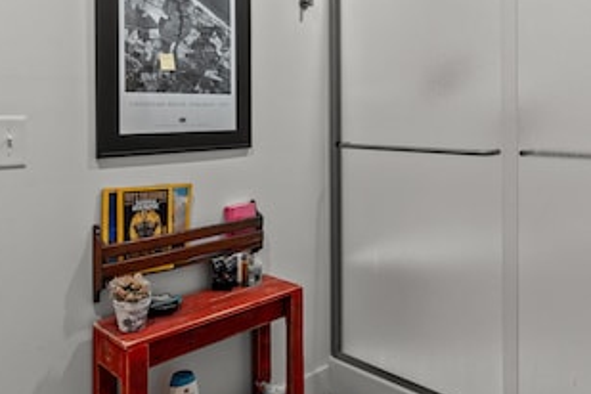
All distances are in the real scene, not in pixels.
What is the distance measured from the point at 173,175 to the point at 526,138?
3.79 feet

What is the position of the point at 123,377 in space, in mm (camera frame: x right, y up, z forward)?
(-461, -469, 1521)

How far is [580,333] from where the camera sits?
5.68 feet

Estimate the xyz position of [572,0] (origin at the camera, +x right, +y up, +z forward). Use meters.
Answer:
(0.82, 0.59, 1.59)

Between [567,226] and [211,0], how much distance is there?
4.46ft

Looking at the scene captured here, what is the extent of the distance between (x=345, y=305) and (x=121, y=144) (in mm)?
1246

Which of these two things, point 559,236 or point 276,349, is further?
point 276,349

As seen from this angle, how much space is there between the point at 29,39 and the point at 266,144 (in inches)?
37.5

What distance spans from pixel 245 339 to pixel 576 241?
1199 mm

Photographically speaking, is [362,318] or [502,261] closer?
[502,261]

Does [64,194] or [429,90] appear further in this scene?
[429,90]

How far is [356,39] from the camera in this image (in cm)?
222

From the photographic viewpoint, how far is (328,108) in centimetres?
235

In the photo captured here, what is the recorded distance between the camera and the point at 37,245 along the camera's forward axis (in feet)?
5.06

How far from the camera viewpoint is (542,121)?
1.72 meters

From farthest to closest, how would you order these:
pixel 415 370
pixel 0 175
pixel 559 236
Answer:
1. pixel 415 370
2. pixel 559 236
3. pixel 0 175

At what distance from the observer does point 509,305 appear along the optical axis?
6.17 feet

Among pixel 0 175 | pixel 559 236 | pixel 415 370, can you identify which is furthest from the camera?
pixel 415 370

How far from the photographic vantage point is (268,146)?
2138mm

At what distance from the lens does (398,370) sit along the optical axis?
7.41 feet

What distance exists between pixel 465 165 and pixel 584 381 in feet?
2.38

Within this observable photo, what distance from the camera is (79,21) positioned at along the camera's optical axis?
5.03ft

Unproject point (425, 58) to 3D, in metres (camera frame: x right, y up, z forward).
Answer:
(0.48, 0.52, 1.99)
